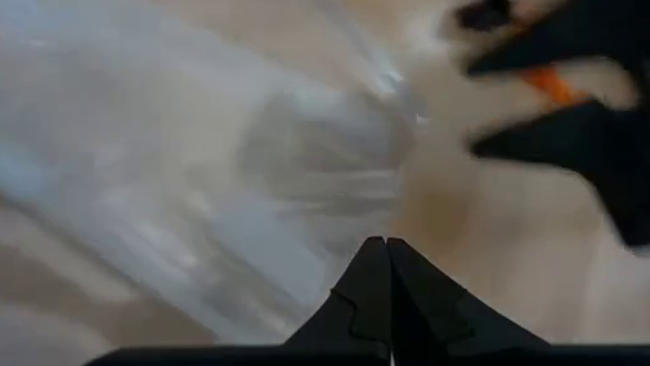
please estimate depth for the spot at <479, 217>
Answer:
About 229 mm.
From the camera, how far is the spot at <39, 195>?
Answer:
The depth is 108 mm.
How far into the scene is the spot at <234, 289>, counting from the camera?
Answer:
It's about 133 mm away.
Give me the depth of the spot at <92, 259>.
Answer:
About 111 mm from the camera.
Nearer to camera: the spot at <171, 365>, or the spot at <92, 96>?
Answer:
The nearer one is the spot at <171, 365>.
